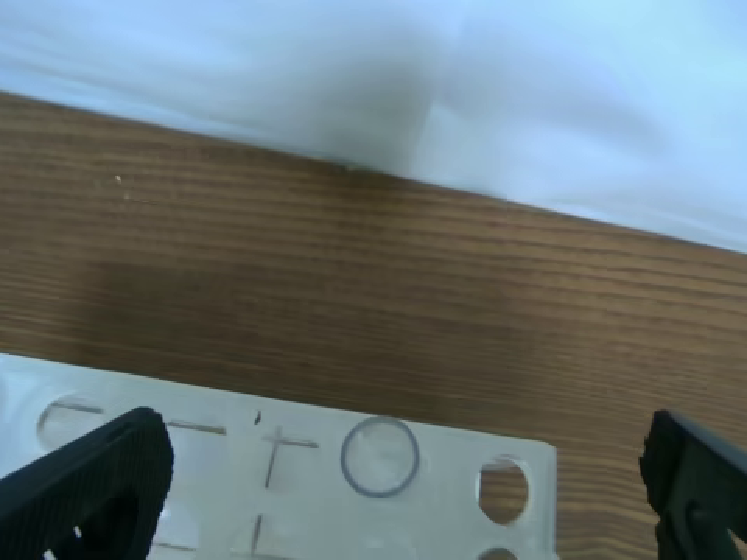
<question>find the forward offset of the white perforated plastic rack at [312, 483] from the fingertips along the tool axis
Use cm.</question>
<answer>7.3 cm</answer>
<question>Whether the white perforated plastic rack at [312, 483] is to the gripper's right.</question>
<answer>no</answer>
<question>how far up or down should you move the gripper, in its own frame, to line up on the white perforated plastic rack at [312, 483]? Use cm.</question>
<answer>down by 9.8 cm</answer>
